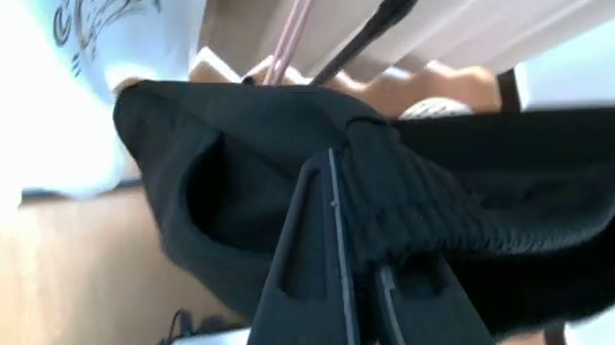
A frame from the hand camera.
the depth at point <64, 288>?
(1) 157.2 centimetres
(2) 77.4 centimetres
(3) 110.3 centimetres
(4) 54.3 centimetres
3

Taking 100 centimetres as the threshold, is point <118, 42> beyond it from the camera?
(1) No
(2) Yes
1

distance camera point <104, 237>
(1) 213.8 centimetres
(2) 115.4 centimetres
2

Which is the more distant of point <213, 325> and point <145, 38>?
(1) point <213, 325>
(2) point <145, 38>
1

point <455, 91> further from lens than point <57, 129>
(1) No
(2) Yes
2

